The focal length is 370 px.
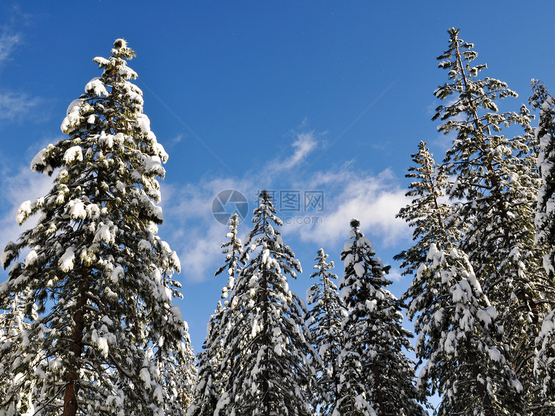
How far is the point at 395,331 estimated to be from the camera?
64.3 feet

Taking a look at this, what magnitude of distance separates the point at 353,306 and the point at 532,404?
8157 mm

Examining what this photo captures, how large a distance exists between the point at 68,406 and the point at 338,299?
760 inches

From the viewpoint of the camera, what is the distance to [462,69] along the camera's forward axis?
18.1m

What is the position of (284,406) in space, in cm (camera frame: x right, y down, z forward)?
(25, 798, 1484)

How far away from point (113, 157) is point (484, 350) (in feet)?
49.4

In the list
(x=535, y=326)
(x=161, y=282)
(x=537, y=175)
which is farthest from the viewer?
(x=537, y=175)

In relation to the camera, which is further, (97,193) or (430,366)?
(430,366)

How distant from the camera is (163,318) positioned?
10.8 meters

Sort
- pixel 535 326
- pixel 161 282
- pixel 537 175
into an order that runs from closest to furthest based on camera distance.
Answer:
pixel 161 282 → pixel 535 326 → pixel 537 175

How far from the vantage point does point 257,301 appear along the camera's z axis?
17.4 m

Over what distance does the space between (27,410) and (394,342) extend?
15223 mm

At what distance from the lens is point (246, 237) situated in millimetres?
18777

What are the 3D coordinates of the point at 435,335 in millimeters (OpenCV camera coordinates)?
(6690, 5437, 15932)

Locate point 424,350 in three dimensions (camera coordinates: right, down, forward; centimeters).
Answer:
(644, 630, 1648)

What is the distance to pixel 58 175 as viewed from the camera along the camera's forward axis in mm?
10715

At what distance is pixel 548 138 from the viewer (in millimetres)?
9760

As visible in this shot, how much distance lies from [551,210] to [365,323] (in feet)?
35.4

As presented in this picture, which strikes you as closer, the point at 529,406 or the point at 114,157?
the point at 114,157

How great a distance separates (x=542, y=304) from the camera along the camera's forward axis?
47.3 ft

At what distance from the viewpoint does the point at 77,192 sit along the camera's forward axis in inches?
429

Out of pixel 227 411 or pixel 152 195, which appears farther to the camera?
pixel 227 411

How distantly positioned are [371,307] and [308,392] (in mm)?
4924
